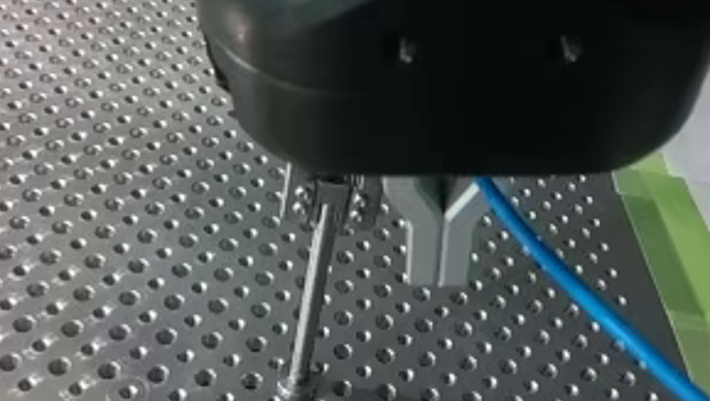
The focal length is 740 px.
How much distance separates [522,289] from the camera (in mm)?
391

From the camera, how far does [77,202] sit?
392mm

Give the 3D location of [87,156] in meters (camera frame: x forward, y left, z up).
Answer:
(0.414, 0.145, 0.024)

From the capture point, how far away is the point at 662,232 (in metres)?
0.444

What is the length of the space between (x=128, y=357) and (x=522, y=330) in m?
0.187

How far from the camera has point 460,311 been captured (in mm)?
373

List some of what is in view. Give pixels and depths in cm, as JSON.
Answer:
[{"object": "post", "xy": [313, 296], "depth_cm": 28.3}]

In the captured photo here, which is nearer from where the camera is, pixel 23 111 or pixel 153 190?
pixel 153 190

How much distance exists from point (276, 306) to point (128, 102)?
0.178m

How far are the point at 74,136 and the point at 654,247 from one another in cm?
33.8

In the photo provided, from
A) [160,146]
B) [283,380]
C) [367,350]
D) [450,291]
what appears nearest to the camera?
[283,380]

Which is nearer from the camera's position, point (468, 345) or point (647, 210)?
point (468, 345)

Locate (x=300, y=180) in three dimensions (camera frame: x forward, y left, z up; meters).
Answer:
(0.242, 0.017, 0.006)

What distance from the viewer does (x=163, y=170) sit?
414 mm

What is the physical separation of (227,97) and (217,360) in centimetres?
19.7

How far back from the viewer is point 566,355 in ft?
1.195

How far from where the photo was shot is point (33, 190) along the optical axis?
390 millimetres

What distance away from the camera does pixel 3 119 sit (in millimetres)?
426
